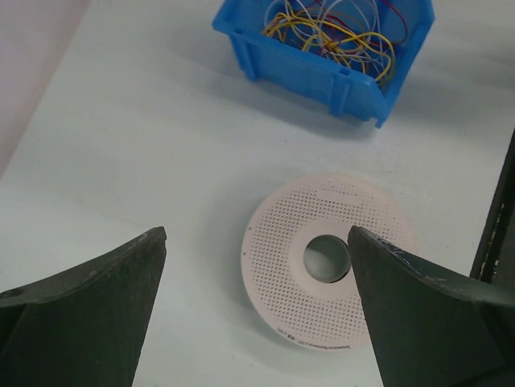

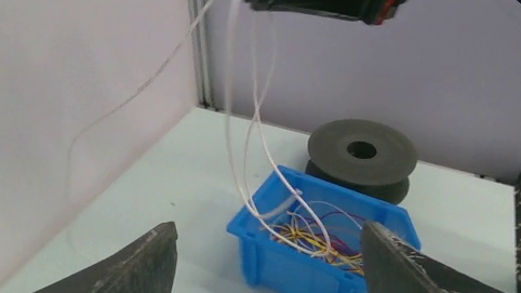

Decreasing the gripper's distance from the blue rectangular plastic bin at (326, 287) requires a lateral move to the right.
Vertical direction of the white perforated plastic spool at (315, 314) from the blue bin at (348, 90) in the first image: down
